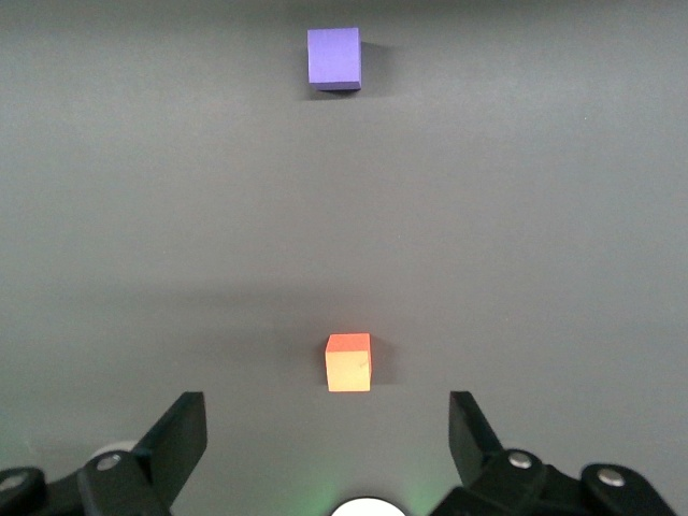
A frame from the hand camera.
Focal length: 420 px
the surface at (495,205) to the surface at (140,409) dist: 66 cm
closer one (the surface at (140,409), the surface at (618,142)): the surface at (618,142)
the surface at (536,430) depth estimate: 65 cm
